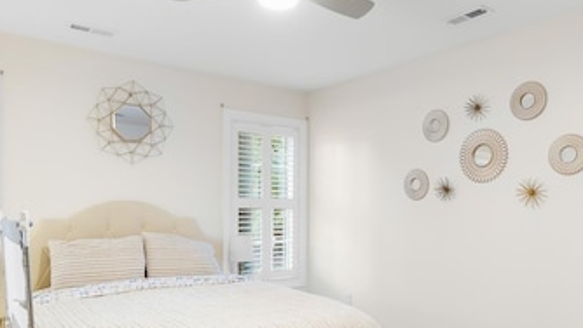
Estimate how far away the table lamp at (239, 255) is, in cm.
427.7
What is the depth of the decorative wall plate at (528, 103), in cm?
327.5
